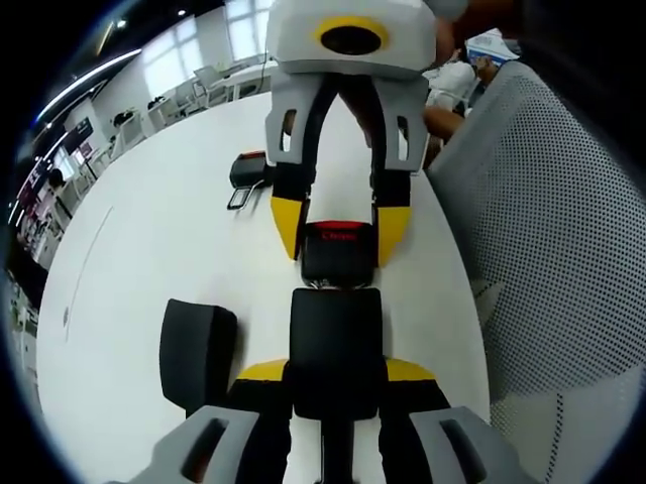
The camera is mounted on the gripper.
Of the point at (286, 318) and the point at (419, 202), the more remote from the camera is the point at (419, 202).
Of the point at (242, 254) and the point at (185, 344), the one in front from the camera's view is the point at (185, 344).
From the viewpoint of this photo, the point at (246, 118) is 0.335 meters away.
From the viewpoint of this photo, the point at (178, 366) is 0.100 meters away.
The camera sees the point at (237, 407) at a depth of 0.057 meters.
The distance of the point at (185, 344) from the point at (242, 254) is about 0.089 meters.
